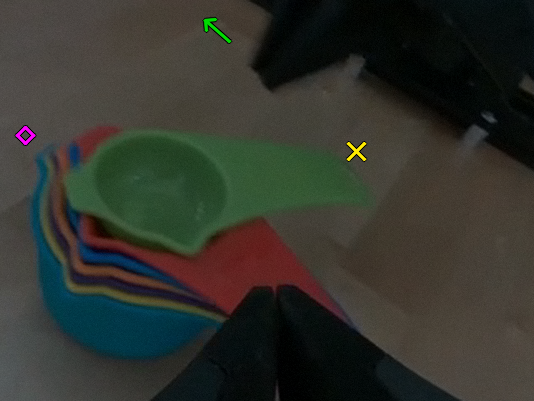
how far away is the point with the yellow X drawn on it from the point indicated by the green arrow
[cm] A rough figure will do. approximately 16 centimetres
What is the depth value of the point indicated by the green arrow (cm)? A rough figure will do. approximately 42 centimetres
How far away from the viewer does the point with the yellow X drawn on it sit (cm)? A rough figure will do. approximately 37 centimetres
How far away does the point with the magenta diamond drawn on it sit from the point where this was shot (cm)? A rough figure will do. approximately 28 centimetres
